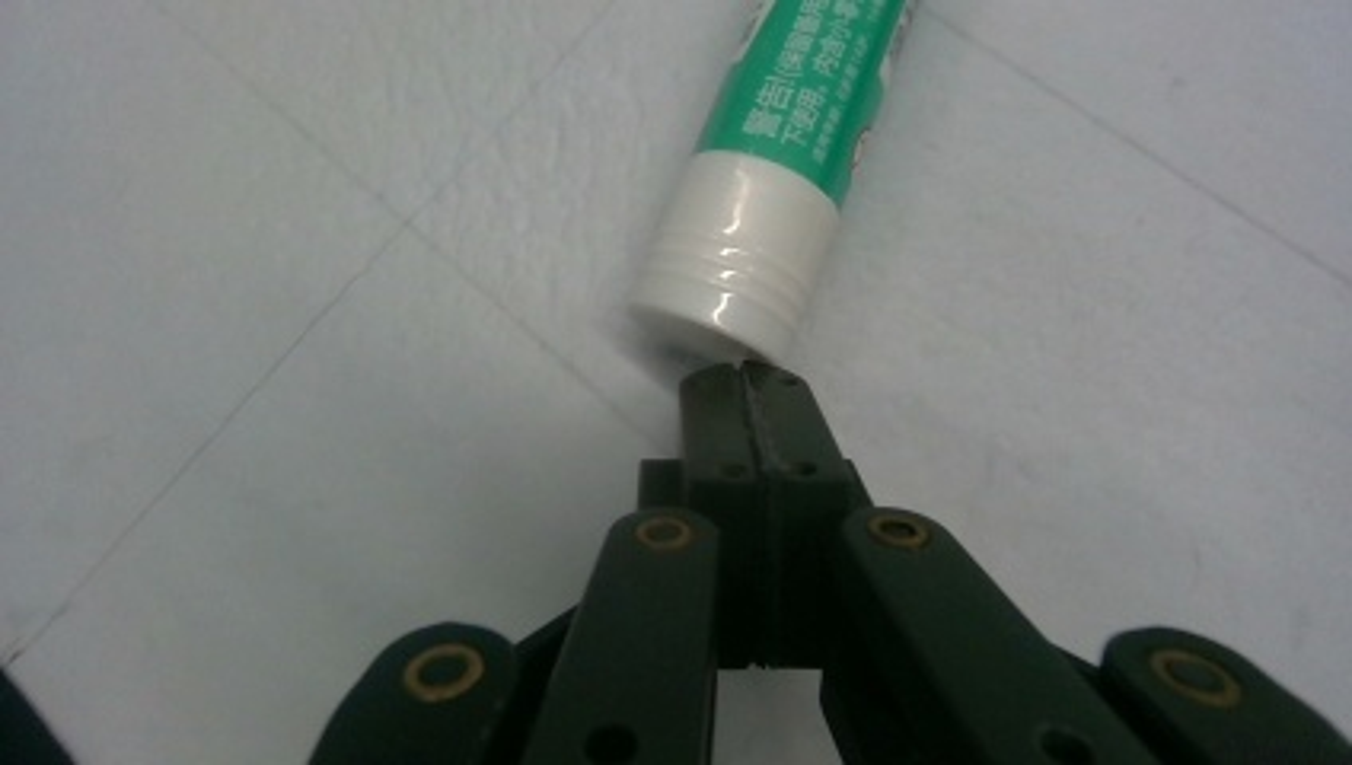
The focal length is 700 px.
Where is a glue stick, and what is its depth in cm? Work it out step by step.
Pixel: (754, 215)
Edges: (702, 136), (844, 193)
Size in pixels = sqrt((844 - 702)^2 + (193 - 136)^2) = 153 px
Physical size ≈ 2.5 cm
Depth = focal length * physical size / size in pixels = 700 * 2.5 / 153 = 11.4 cm
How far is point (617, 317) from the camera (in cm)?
12.3
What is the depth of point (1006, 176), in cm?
12.0
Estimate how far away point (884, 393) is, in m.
0.115
